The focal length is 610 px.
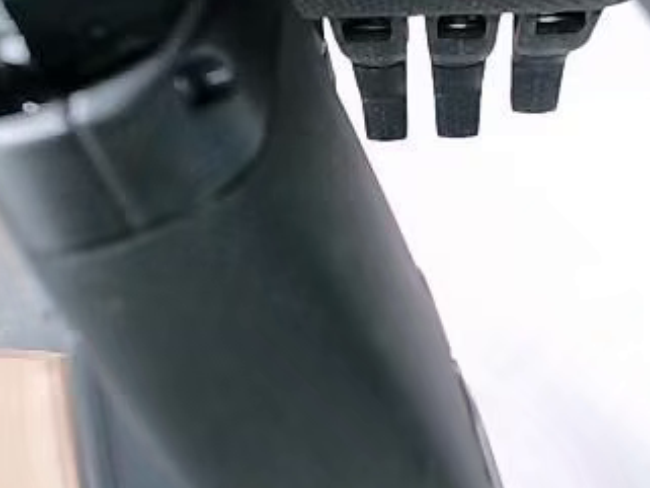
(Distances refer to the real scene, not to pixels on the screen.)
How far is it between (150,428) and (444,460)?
0.128 ft

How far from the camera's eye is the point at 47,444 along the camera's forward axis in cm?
49.3

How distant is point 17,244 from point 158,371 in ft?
0.066

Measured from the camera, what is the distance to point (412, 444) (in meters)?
0.082

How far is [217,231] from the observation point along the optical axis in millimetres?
62

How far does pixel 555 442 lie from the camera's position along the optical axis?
647 mm

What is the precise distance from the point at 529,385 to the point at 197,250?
679mm

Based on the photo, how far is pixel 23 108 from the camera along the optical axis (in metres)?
0.059

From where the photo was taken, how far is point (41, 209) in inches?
2.38

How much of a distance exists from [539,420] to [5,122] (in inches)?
27.20

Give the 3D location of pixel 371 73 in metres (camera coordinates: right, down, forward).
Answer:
(0.011, -0.042, 0.146)

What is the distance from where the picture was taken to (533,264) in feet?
2.283

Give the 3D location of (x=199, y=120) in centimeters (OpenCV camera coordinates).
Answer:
(-1.2, -1.2, 5.8)

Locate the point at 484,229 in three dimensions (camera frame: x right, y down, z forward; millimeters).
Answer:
(202, -19, 753)

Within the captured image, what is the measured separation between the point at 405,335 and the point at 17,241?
4.5cm

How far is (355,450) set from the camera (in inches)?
3.15

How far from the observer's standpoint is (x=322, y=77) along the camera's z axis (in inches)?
2.64

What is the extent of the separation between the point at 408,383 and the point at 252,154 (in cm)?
3.7
